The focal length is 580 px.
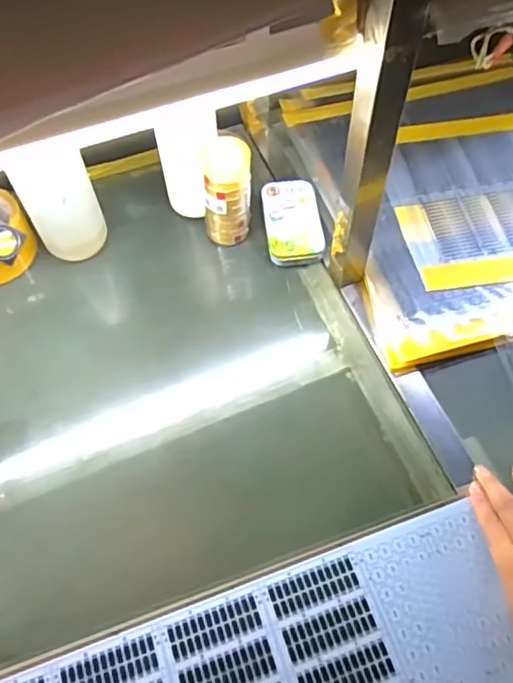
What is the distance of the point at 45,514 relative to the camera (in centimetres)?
52.6

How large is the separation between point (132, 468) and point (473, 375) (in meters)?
0.352

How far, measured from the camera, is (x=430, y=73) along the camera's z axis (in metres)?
0.644

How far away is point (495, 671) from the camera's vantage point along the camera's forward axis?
1.522 feet

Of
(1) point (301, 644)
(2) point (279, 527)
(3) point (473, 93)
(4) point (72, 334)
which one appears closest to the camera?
(1) point (301, 644)

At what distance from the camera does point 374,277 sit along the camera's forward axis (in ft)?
2.087

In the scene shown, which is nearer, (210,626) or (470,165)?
(210,626)

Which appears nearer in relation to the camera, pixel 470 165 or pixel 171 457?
pixel 171 457

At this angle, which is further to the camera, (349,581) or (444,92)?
(444,92)

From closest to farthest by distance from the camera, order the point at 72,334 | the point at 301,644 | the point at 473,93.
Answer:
1. the point at 301,644
2. the point at 72,334
3. the point at 473,93

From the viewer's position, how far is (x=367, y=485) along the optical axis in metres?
0.548

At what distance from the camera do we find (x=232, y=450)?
55.5 centimetres

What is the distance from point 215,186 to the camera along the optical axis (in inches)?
23.49

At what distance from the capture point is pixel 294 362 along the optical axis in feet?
2.009

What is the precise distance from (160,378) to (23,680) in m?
0.290

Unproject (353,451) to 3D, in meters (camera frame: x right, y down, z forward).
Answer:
(0.094, 0.106, 0.560)

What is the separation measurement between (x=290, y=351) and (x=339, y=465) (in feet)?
0.434

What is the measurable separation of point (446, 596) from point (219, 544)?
0.655ft

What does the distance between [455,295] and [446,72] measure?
0.255 metres

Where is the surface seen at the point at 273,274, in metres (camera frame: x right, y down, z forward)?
(0.019, -0.077, 0.666)

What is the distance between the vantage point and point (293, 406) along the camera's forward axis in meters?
0.576

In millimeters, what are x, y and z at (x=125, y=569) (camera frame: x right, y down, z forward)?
(-115, 200, 513)

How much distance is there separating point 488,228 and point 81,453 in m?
0.512
